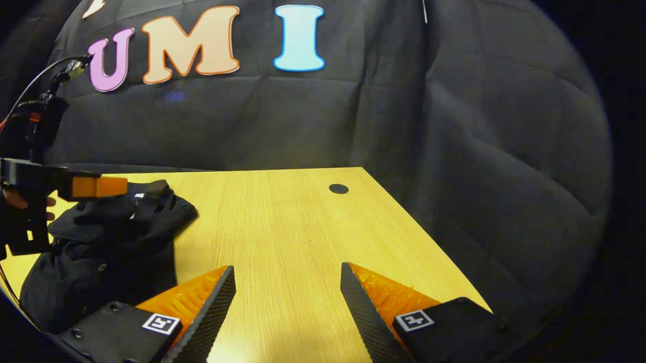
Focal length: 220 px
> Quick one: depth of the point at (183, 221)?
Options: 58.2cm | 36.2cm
36.2cm
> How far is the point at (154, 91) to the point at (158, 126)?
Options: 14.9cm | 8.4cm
14.9cm
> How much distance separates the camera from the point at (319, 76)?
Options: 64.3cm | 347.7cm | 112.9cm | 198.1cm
64.3cm
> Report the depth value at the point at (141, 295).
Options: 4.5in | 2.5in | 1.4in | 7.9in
7.9in
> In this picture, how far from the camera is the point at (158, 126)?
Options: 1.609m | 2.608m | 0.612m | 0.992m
0.612m
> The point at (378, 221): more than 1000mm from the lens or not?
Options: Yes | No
No
